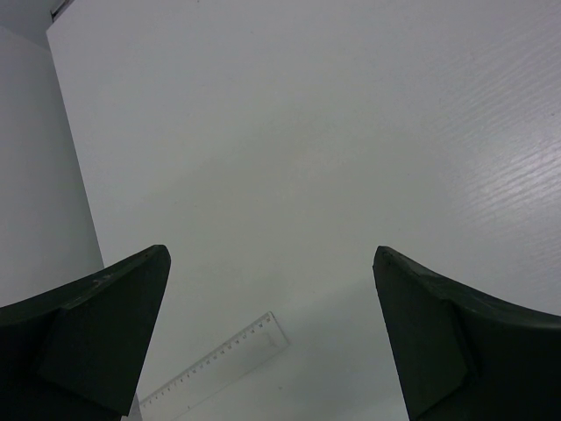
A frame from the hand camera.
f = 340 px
Which would the camera see as farther away: pixel (x=525, y=169) or pixel (x=415, y=280)?
pixel (x=525, y=169)
Which would the camera see as farther away: pixel (x=222, y=236) or pixel (x=404, y=263)?
pixel (x=222, y=236)
Which would the camera see as farther away: pixel (x=240, y=391) or pixel (x=437, y=254)?
pixel (x=240, y=391)
In this picture, how far from the camera is pixel (x=543, y=276)? I need it in inches.
8.7
